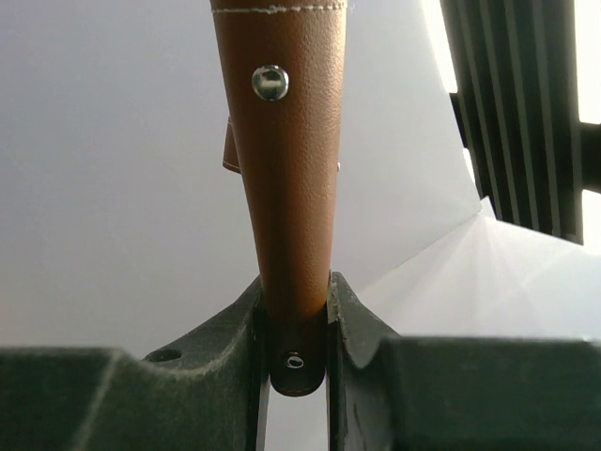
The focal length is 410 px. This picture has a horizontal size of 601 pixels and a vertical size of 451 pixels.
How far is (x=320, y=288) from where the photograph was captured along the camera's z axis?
10.8 cm

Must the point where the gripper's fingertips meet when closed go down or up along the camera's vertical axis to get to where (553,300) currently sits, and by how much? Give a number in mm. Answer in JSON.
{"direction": "down", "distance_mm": 102}

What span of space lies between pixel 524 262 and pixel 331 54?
0.782 m

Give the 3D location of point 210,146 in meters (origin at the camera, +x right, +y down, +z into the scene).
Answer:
(-0.142, -0.127, 0.660)

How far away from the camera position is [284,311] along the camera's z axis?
0.107 metres

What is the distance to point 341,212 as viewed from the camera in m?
0.792

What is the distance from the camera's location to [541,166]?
2734 mm

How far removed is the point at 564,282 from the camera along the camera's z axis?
656 millimetres

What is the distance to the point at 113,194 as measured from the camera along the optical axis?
24.74 inches

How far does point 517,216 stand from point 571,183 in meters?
0.540

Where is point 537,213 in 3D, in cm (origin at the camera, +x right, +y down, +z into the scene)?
(177.5, -8.8, 294.4)

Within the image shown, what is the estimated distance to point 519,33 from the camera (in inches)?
95.47

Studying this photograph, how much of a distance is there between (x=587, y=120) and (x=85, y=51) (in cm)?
269.8

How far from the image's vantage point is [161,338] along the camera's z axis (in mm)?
739

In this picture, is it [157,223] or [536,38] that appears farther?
[536,38]

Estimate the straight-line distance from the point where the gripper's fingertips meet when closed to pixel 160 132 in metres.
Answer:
0.543

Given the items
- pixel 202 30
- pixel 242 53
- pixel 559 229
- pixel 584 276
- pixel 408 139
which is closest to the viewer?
pixel 242 53

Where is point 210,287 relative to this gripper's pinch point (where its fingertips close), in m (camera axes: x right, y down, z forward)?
(-0.161, 0.092, 0.594)

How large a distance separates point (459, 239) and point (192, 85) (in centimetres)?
62.6

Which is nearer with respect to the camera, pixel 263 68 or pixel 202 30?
pixel 263 68

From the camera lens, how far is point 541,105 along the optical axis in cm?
251.8

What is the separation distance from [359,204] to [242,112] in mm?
730

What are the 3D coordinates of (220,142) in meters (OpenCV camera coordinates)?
(-0.128, -0.134, 0.663)

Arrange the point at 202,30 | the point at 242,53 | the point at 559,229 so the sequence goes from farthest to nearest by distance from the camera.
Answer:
the point at 559,229 > the point at 202,30 > the point at 242,53

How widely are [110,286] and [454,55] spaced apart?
114.75 inches

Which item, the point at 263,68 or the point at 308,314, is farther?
the point at 308,314

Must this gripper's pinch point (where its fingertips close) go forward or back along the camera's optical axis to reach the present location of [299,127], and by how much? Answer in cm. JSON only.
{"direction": "back", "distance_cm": 6.8}
